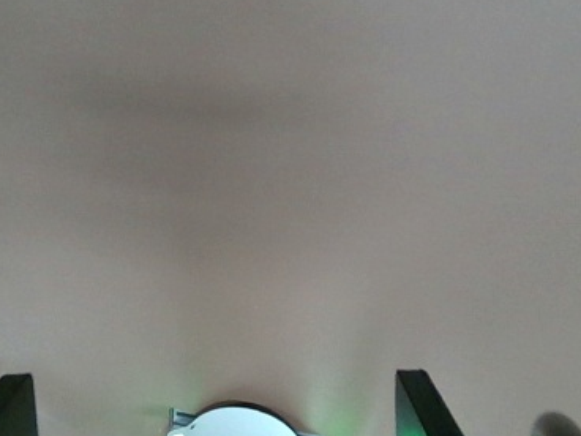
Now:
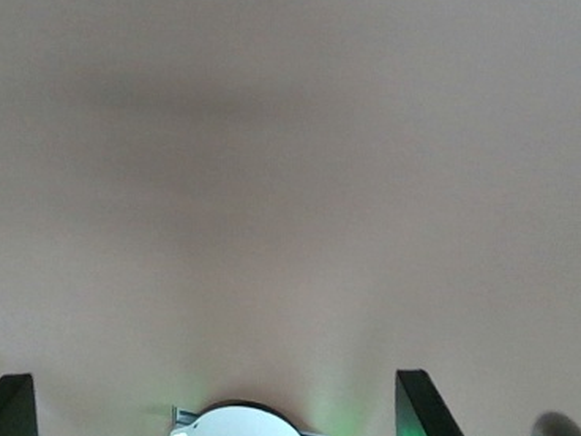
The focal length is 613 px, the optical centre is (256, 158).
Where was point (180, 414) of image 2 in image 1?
[177, 415]
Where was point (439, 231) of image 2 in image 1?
[435, 231]
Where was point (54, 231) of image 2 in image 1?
[52, 232]
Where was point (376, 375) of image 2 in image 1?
[373, 375]
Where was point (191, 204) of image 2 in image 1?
[189, 205]
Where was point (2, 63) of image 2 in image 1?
[1, 64]
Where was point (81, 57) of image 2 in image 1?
[80, 58]
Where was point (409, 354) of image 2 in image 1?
[406, 355]
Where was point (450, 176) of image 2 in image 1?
[446, 176]
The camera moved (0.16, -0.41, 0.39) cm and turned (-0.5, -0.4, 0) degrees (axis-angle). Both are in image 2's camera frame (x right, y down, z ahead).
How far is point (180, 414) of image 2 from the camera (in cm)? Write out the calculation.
Same point in image 1: (177, 415)
Lens distortion: small
With the camera's turn undone = (177, 415) rotated by (0.5, 0.4, 0) degrees = (182, 409)
Shift in y = 409 - 414 = -5 px, too small to triangulate
Depth ≈ 72.2 cm
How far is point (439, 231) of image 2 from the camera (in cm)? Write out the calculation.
Same point in image 1: (435, 231)
Lens distortion: small
With the camera's turn undone = (435, 231) rotated by (0.5, 0.4, 0) degrees = (439, 226)
Shift in y = 226 - 231 = -5 px, too small to triangulate
Depth ≈ 57.0 cm
